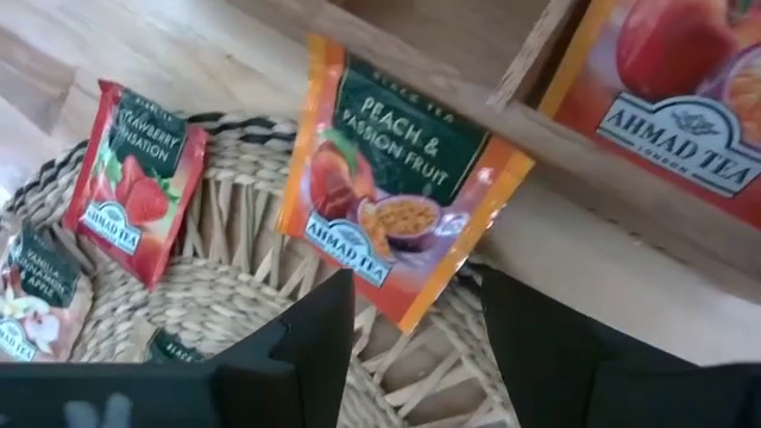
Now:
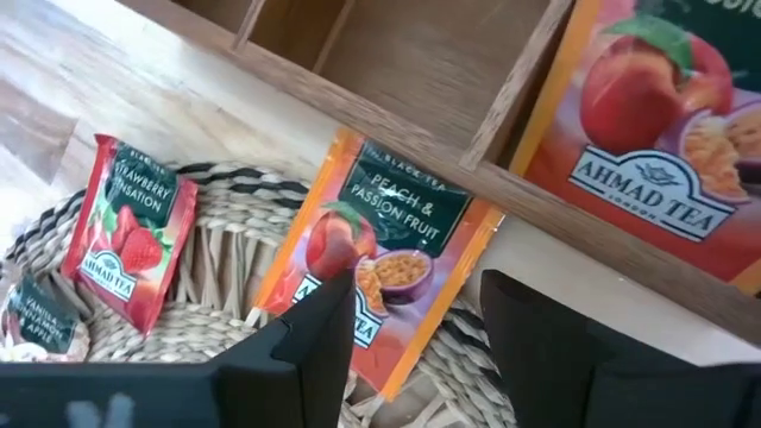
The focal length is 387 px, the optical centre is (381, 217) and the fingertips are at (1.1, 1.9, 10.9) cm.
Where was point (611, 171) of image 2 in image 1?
[644, 121]
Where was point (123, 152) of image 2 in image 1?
[127, 99]
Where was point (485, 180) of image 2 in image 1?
[512, 121]
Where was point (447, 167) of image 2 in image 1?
[473, 107]
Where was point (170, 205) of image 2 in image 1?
[178, 154]
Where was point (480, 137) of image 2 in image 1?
[511, 75]
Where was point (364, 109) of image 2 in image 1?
[389, 46]
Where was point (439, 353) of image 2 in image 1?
[456, 308]
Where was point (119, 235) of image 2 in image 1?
[124, 186]
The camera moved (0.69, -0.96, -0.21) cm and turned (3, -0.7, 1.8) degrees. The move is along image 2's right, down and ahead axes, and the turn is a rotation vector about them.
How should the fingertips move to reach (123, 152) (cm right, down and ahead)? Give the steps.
Match in image 1: (127, 99)
Lens distortion: small
Corrected for the turn = (127, 99) rotated by (-3, 0.7, -1.8) degrees = (134, 129)
Shift in y = 129 - 152 = -23 px
Pixels from centre = 129 - 217 = -88 px
Depth = (focal length * move down - pixels from centre * move ahead) / shift = (387 * (-0.96) - (-88) * (-0.21)) / (-23) = (-371.52 - 18.48) / (-23) = -390 / (-23) = 17.0 cm
Right of the camera ~ -11.5 cm
Down from the camera ~ -2.9 cm
From the fingertips = (right, down, depth) - fingertips = (-11.5, -2.9, 17.0) - (1.1, 1.9, 10.9) = (-12.6, -4.8, 6.1) cm
Between the fingers? no
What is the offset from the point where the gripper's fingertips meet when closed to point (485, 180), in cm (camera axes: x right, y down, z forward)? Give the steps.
Match in image 1: (512, 121)
Lens distortion: small
Corrected for the turn = (512, 121) rotated by (-3, 0.7, -1.8) degrees = (513, 138)
Shift in y = 138 - 180 = -42 px
Pixels from centre = 138 - 217 = -79 px
Depth = (focal length * move down - pixels from centre * move ahead) / shift = (387 * (-0.96) - (-79) * (-0.21)) / (-42) = (-371.52 - 16.59) / (-42) = -388.11 / (-42) = 9.2 cm
Right of the camera = (x - centre x) * depth / focal length = (485 - 381) * 9.2 / 387 = 2.5 cm
Down from the camera = (y - centre y) * depth / focal length = (180 - 217) * 9.2 / 387 = -0.9 cm
From the fingertips = (right, down, depth) - fingertips = (2.5, -0.9, 9.2) - (1.1, 1.9, 10.9) = (1.4, -2.8, -1.7) cm
Between the fingers? no
